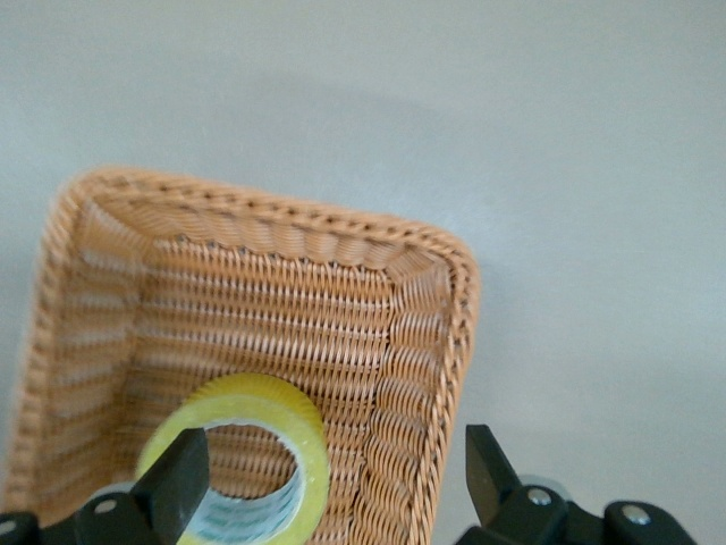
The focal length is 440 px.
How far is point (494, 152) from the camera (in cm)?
31.9
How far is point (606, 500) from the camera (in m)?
0.34
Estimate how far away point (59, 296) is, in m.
0.24
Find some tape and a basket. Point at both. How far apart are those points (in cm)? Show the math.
Tape: pixel (244, 455), depth ≈ 30.5 cm
Basket: pixel (284, 294), depth ≈ 30.2 cm
Difference across the image ≈ 11.6 cm
Depth difference = 30.5 - 30.2 = 0.3 cm
Total distance = √(difference across the image² + depth difference²) = √(11.6² + 0.3²) = 11.6 cm
